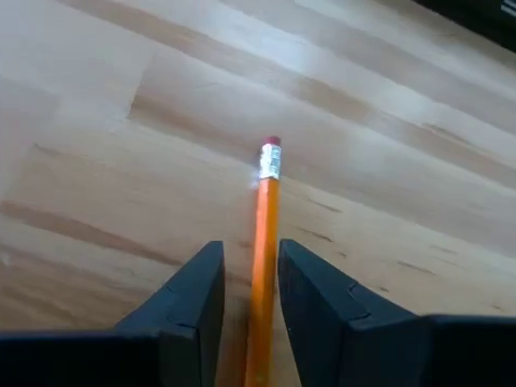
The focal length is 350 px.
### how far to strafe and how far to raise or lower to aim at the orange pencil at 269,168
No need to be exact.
right 8 millimeters, up 23 millimeters

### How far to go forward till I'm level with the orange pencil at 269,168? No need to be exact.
16 millimeters

